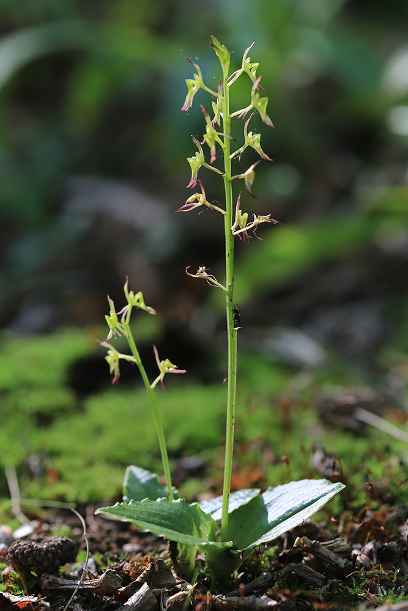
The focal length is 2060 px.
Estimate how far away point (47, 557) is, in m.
0.638
